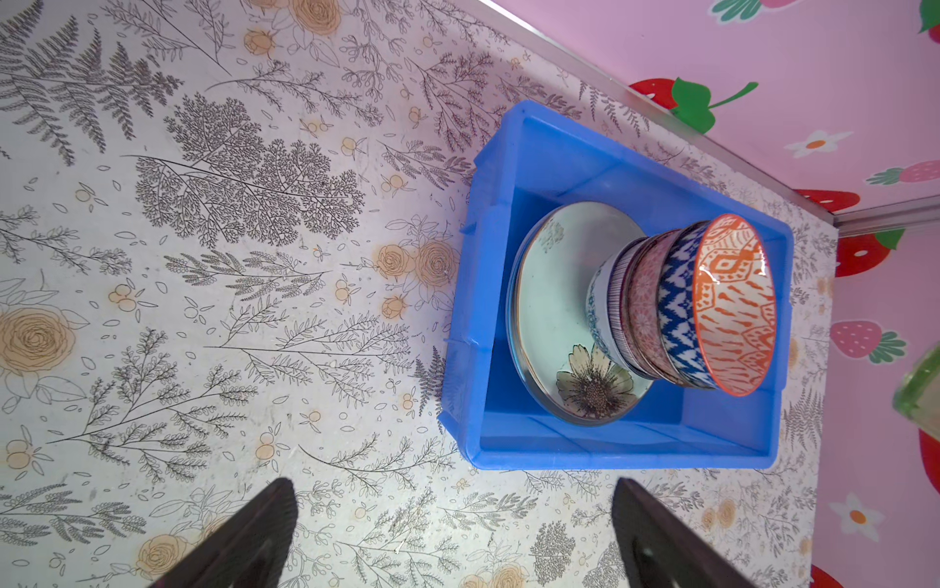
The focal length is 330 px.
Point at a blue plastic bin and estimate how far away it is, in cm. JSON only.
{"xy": [546, 164], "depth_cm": 29.0}
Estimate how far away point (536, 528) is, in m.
0.354
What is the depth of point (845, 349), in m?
0.607
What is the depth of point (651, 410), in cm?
40.8
